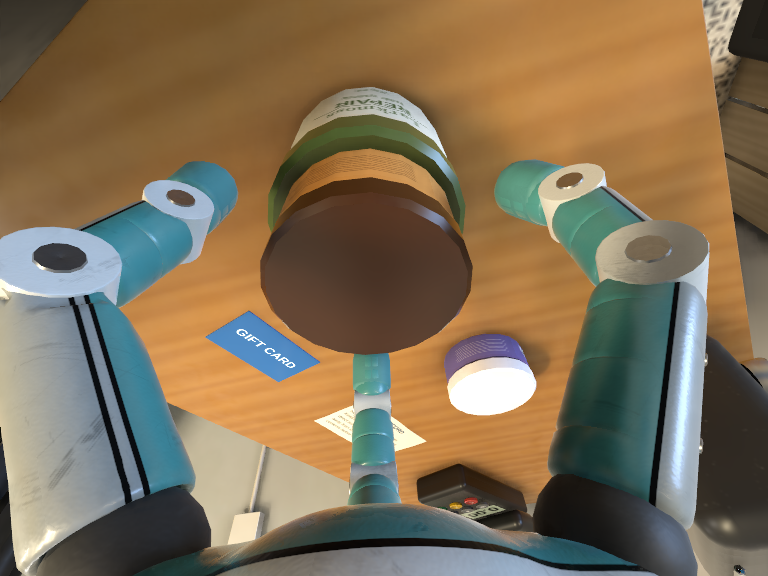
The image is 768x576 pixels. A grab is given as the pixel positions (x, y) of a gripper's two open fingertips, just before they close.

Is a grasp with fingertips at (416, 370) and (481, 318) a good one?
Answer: No

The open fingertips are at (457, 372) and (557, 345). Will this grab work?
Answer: No

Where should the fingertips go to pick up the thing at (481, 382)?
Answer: [[435, 375], [534, 352]]

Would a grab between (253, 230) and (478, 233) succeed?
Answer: Yes

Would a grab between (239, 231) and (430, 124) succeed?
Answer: Yes

